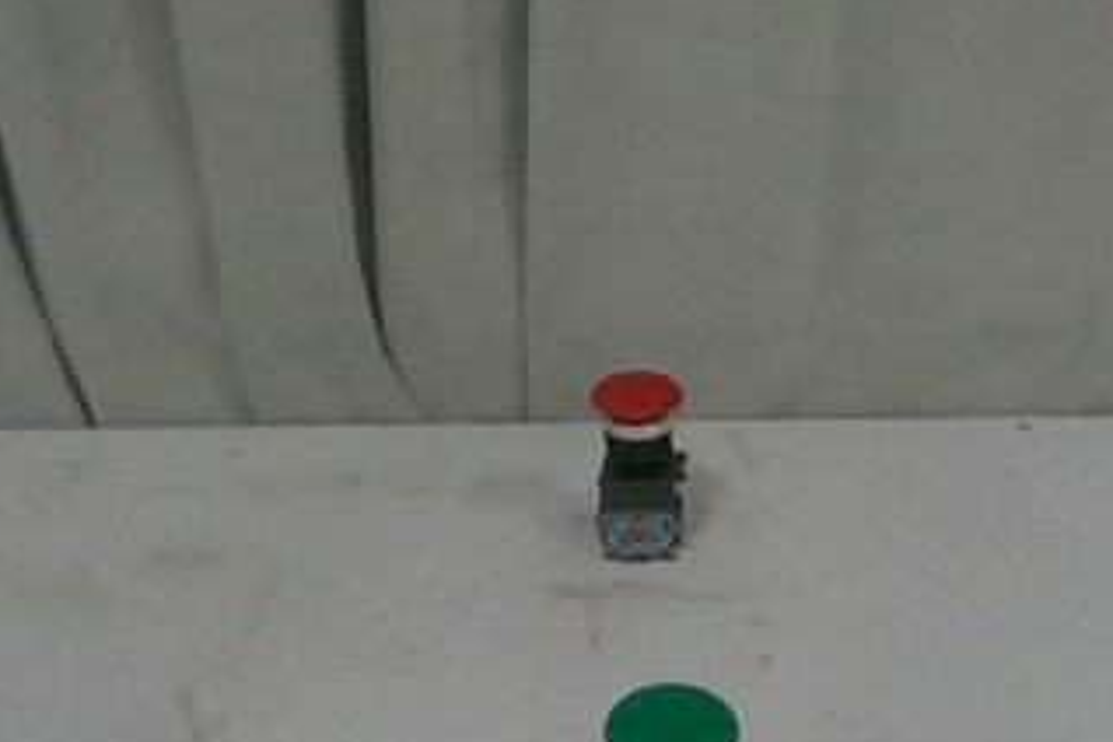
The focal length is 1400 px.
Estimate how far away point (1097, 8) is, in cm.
57.7
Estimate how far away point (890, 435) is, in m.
0.699
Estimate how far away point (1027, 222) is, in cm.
63.9
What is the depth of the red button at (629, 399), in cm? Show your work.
Real size ~ 3.6 cm
Opposite edges: (593, 399), (680, 399)
Apparent size = 680 - 593 = 87 px
Depth = focal length * real size / apparent size = 1400 * 3.6 / 87 = 57.9 cm
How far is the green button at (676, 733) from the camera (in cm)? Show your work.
Real size ~ 3.7 cm
Opposite edges: (607, 733), (736, 733)
Apparent size = 736 - 607 = 129 px
Depth = focal length * real size / apparent size = 1400 * 3.7 / 129 = 40.2 cm
